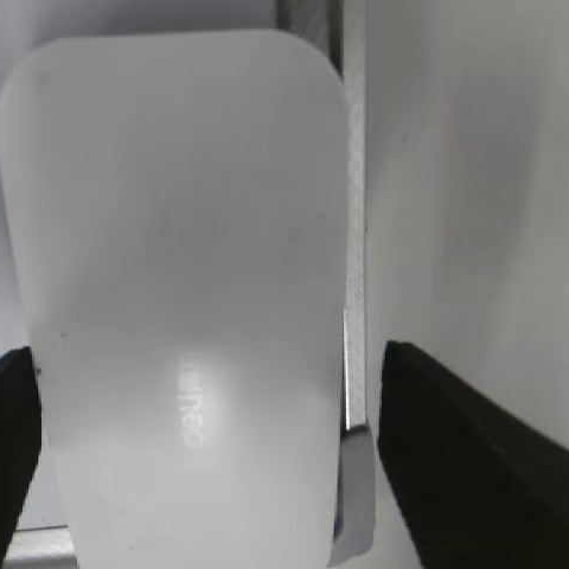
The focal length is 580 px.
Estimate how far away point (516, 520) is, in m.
0.071
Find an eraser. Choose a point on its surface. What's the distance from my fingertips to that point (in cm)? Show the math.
Where the fingertips would meet: at (209, 384), depth ≈ 12.1 cm
Eraser: at (178, 224), depth ≈ 10.5 cm
Ahead = object depth − fingertip depth = 10.5 − 12.1 = -1.6 cm
Right of the fingertips ≈ -0.5 cm
Down from the fingertips ≈ -3.2 cm
Total distance = √(ahead² + right² + down²) = √((-1.6)² + (-0.5)² + (-3.2)²) = 3.6 cm
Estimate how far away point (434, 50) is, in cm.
13.5
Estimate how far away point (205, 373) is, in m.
0.117
